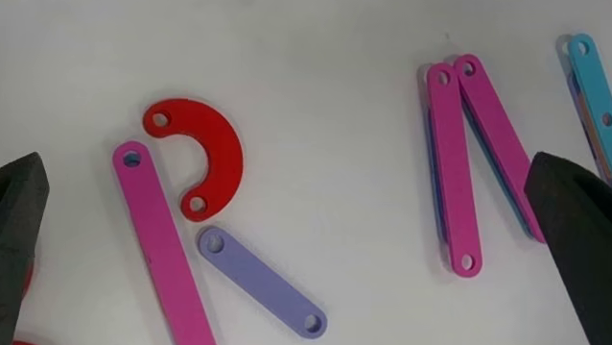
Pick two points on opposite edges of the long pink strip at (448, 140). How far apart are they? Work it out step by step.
Real size ≈ 13.1 cm
Opposite edges: (439, 64), (466, 277)
Size in the image = √((466 - 439)² + (277 - 64)²) = 215 px
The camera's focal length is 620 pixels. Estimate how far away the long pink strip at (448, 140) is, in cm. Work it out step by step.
Depth = focal length × real size / size in the image = 620 × 13.1 / 215 = 37.8 cm
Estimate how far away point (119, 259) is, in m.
0.329
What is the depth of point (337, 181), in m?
0.365
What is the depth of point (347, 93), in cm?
37.2
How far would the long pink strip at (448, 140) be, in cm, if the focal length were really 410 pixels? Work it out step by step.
Depth = focal length × real size / size in the image = 410 × 13.1 / 215 = 25.0 cm
